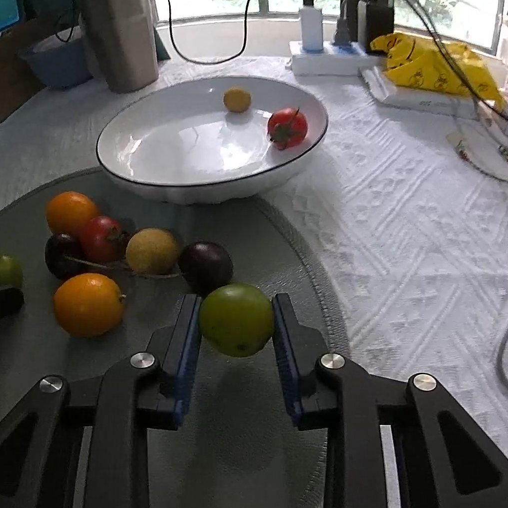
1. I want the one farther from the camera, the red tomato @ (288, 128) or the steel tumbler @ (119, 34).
The steel tumbler
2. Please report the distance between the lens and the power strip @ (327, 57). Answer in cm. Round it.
32 centimetres
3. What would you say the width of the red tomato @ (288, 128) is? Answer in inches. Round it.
1 inch
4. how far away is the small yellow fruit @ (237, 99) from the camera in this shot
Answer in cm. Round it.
26 centimetres
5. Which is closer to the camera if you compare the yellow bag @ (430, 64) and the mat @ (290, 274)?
The mat
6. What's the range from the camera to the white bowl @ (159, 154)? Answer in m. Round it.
0.24 metres
